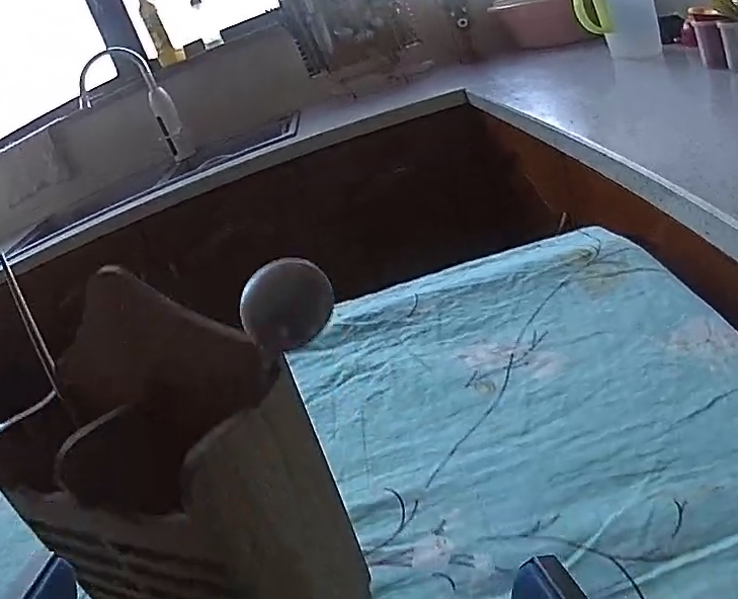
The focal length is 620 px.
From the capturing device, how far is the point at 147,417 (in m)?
0.248

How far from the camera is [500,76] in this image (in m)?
1.183

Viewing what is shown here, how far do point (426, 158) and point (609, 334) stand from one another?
86.3 centimetres

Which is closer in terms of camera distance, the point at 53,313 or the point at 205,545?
the point at 205,545

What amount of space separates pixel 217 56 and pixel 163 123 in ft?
0.816

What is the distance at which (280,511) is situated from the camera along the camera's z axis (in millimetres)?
219

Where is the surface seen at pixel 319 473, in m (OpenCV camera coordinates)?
(-0.019, 0.069, 0.243)

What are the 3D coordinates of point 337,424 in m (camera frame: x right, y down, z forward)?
(-0.021, 0.084, 0.417)

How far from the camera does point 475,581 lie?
0.885 feet

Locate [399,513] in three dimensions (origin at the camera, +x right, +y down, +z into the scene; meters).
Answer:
(0.018, 0.116, 0.327)

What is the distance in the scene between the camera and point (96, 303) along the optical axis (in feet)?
0.835

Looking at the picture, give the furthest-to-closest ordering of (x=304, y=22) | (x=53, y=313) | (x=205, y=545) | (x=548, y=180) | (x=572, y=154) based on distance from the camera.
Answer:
(x=304, y=22)
(x=53, y=313)
(x=548, y=180)
(x=572, y=154)
(x=205, y=545)

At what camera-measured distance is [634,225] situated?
59.0 centimetres

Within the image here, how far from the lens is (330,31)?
1.440 m

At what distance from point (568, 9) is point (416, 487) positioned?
136.5cm

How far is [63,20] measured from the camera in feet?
5.526

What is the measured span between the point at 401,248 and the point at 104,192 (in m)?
0.904

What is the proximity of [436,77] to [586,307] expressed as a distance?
1067mm

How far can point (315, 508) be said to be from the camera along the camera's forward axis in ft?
0.786

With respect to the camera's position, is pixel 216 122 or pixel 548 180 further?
pixel 216 122

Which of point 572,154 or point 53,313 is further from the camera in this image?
point 53,313

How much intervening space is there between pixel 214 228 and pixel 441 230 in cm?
46.5

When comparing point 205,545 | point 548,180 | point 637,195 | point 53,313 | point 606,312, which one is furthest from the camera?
point 53,313
